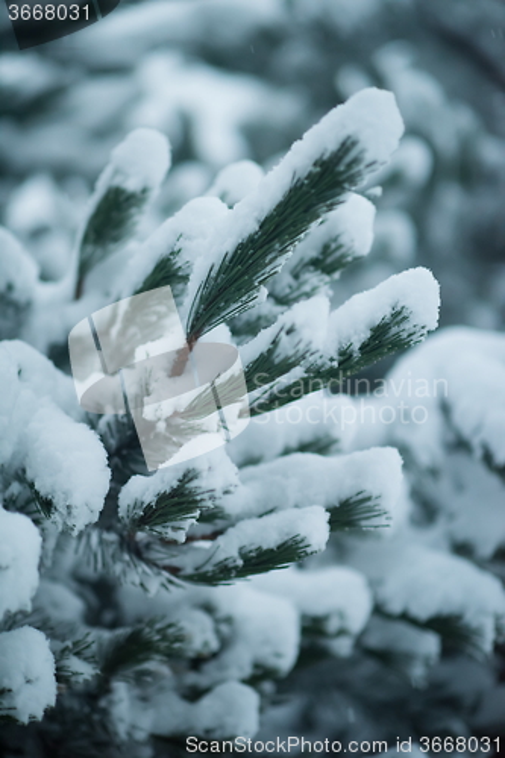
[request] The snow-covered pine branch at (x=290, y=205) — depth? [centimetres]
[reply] 33.8 centimetres
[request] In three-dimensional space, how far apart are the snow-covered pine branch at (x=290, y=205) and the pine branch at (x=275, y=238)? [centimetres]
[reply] 1.8 centimetres
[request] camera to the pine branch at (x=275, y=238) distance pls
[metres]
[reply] 0.347 metres
